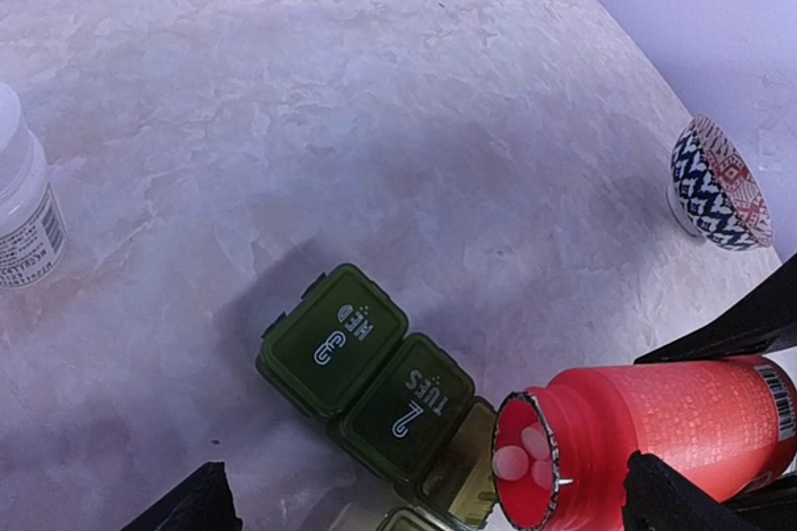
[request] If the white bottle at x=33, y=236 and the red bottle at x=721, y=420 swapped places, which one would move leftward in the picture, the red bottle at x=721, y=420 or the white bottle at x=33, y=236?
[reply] the red bottle
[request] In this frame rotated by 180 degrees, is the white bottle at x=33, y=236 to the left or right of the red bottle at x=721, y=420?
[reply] right
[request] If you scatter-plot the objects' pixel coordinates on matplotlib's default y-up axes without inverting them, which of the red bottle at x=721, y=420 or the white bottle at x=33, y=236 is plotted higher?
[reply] the red bottle
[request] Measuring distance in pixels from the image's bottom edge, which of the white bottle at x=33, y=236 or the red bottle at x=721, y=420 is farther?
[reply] the white bottle
